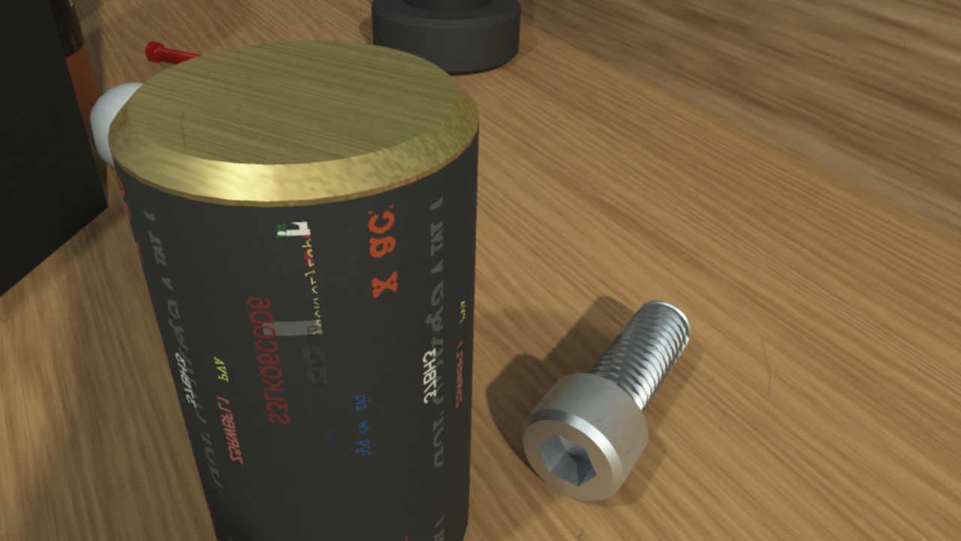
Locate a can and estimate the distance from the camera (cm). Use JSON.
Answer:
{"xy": [313, 282], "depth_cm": 12.5}

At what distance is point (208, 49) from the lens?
0.514 metres

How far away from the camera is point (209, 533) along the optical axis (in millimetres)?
205

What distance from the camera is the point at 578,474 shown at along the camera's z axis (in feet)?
0.704

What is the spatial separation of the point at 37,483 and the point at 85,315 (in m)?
0.078

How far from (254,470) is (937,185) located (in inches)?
12.68

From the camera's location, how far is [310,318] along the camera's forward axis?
12.9 cm

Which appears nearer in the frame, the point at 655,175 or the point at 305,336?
the point at 305,336

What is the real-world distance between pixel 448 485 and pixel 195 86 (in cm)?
10.0

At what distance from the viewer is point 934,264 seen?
32.1cm

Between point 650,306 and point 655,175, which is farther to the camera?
point 655,175

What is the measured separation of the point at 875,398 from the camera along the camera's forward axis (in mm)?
254

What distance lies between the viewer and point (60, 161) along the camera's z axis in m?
0.309

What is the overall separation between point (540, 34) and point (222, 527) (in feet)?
1.506

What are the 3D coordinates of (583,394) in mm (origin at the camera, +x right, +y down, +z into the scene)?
(28, 34, 208)

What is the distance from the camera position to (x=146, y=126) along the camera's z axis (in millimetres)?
126

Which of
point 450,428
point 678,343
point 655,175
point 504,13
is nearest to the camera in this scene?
point 450,428

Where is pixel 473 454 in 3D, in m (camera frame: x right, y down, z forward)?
(-0.002, 0.055, 0.230)
